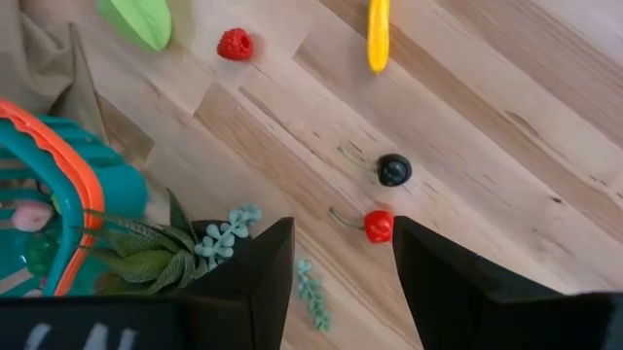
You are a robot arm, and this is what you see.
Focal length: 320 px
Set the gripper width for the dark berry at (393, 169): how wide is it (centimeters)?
Something like 2.4 cm.
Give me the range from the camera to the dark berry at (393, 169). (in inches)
Its depth is about 8.6 in.
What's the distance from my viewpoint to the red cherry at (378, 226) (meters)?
I'd say 0.236 m.
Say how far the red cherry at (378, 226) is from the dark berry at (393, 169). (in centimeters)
Best guess: 4.6 cm.
